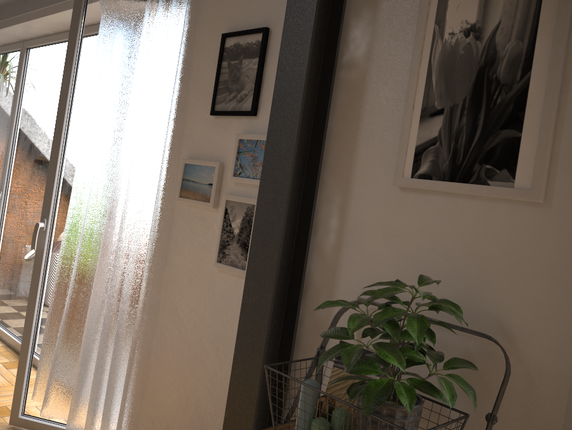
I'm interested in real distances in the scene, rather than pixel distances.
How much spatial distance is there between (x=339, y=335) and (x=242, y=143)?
102 cm

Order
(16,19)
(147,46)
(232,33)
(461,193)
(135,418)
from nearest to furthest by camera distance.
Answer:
1. (461,193)
2. (232,33)
3. (135,418)
4. (147,46)
5. (16,19)

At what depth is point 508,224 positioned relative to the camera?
1.42 meters

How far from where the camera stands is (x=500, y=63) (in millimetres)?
1447

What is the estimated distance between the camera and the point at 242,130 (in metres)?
2.14

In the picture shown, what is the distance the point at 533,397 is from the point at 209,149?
145cm

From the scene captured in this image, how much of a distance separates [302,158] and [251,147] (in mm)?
315

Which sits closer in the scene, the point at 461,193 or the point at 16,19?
the point at 461,193

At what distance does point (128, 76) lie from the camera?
2664 millimetres

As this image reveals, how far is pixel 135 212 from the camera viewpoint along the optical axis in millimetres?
2548

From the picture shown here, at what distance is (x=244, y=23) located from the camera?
2184mm

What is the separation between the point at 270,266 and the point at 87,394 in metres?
1.41

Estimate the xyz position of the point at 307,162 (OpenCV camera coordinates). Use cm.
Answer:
(7, -17, 184)

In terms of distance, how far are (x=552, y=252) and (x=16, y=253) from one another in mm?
3830

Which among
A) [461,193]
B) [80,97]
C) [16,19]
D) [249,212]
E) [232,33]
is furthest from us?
[16,19]

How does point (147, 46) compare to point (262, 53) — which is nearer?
point (262, 53)

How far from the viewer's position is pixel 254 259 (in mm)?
1787

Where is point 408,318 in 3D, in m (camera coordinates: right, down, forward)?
(0.26, 0.22, 1.22)

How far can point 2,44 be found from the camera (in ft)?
15.2

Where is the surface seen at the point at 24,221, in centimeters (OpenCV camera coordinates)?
(-192, 5, 408)

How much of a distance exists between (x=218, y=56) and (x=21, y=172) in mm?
2636

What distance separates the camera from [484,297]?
1451 millimetres

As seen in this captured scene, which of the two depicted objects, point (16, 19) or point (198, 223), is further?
point (16, 19)
